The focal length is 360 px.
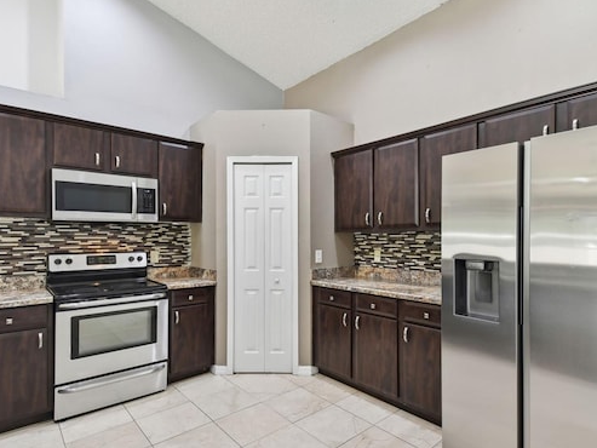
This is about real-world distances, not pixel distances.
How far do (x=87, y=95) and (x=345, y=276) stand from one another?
3.11 m

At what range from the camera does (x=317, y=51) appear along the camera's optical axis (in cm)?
414

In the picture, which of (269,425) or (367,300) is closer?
(269,425)

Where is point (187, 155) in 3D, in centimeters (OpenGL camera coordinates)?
(-113, 70, -378)

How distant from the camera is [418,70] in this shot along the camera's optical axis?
11.3 ft

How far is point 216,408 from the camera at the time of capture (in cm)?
288

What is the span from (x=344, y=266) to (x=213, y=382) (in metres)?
1.72

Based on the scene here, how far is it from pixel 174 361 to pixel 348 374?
5.25 feet

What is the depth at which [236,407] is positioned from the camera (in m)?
2.89

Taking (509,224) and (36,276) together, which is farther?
(36,276)

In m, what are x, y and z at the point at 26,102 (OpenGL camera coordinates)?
(-2.33, 1.04, -3.26)

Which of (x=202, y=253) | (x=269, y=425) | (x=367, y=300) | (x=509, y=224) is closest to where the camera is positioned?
(x=509, y=224)

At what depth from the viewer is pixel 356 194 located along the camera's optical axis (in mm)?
3579

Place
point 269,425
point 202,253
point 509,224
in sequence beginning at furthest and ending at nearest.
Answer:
point 202,253, point 269,425, point 509,224

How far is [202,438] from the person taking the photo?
96.3 inches

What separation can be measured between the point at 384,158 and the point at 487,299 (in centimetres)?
167

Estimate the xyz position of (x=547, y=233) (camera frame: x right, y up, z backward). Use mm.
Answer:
(1211, -45, -1680)

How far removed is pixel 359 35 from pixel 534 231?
2925 millimetres

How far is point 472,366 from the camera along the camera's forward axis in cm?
198

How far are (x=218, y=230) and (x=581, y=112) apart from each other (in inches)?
120

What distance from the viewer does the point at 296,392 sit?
3.14 metres

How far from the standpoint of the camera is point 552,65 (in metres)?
2.54

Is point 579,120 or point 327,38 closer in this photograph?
point 579,120
